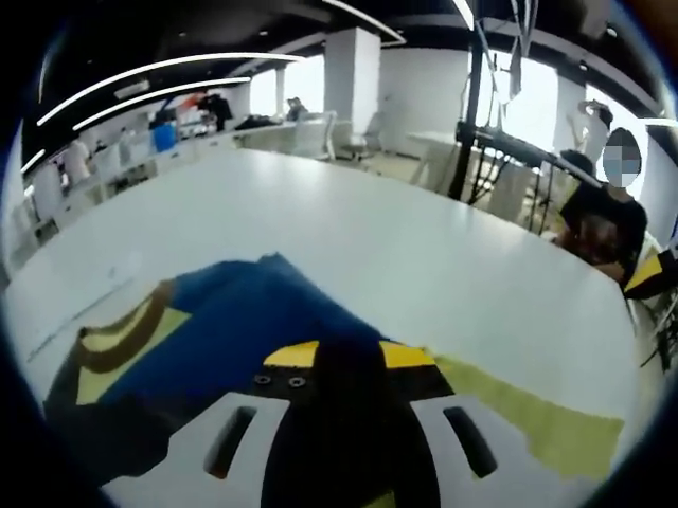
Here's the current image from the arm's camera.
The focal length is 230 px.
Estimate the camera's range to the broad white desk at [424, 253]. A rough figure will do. Roughly 22 centimetres.
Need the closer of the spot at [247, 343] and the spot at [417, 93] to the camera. Closer: the spot at [247, 343]
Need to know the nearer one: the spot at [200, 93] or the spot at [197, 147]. The spot at [197, 147] is the nearer one.
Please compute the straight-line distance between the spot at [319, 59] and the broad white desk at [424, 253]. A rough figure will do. The distance is about 541 centimetres.
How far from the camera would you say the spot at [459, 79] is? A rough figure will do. 290 centimetres.
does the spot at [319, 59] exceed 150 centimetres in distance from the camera Yes.
